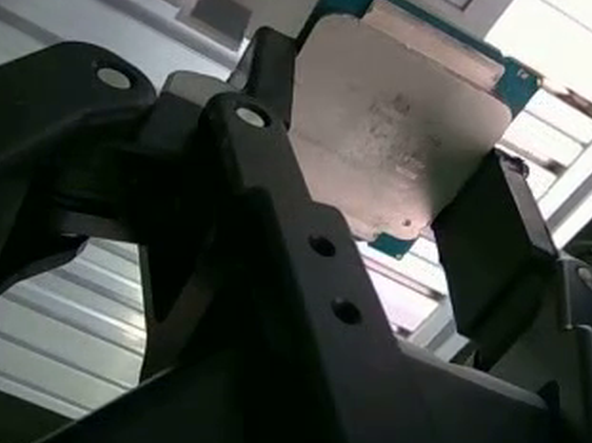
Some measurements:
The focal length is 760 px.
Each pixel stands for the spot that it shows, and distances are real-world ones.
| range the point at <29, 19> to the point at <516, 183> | 33.5 centimeters. |
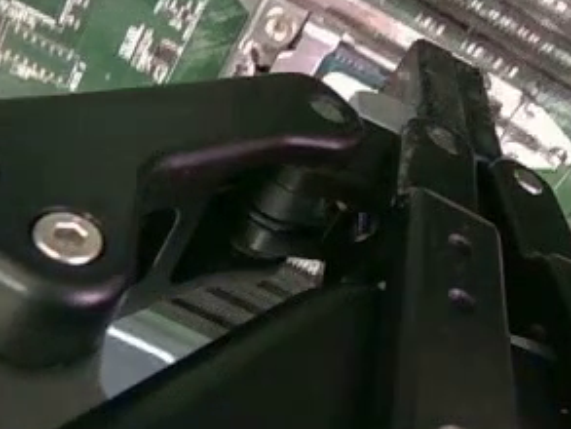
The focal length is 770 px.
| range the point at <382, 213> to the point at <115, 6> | 12.5 centimeters. |
